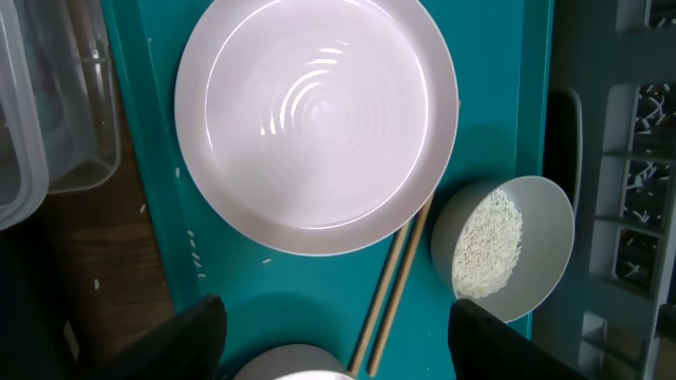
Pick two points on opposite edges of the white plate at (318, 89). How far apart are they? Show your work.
True size ≈ 18.8 cm
Edges: (176, 127), (455, 127)
Size in pixels = 455 - 176 = 279 px
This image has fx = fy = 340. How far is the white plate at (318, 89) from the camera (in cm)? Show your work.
Depth = focal length · true size / size in pixels = 340 · 18.8 / 279 = 22.9 cm
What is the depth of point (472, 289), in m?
0.297
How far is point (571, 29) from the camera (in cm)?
26.3
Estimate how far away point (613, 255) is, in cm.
27.5
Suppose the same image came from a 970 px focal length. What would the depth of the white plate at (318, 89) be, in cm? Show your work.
Depth = focal length · true size / size in pixels = 970 · 18.8 / 279 = 65.4 cm
